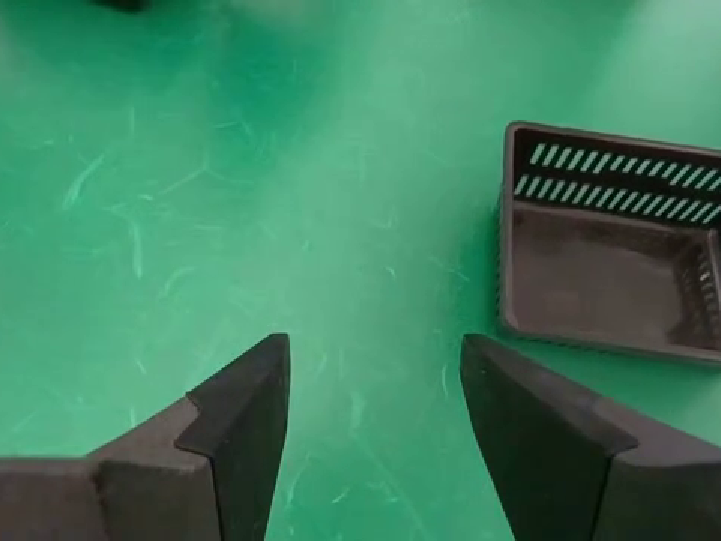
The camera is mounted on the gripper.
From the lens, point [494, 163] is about 31 cm away.
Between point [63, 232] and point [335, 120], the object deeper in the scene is point [335, 120].
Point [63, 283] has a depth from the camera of 25 cm.
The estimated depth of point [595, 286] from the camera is 28 cm.
